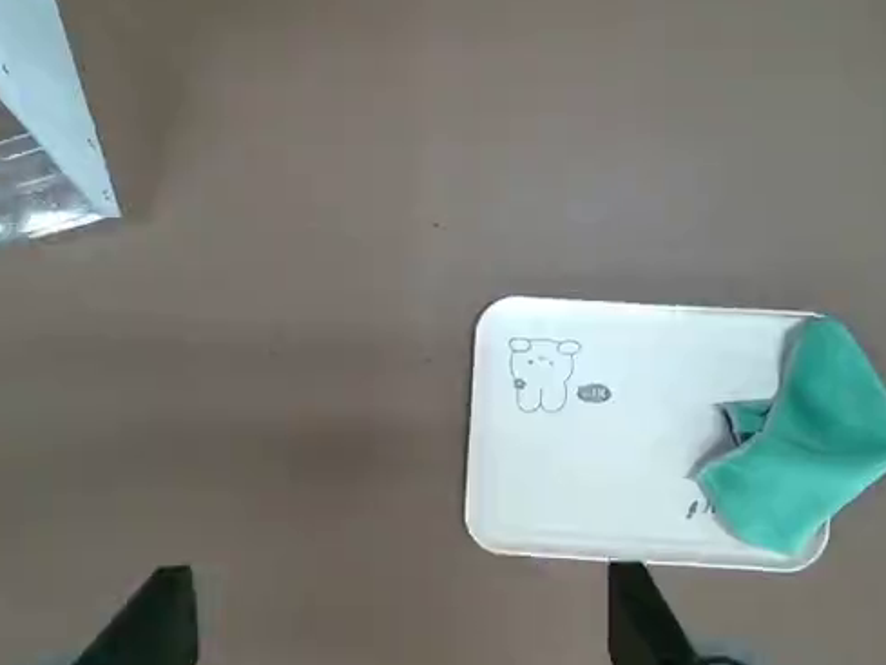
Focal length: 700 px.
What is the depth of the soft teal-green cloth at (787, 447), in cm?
55.7
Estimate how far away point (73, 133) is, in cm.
54.9
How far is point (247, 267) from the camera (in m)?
0.595
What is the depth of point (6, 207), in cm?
59.3
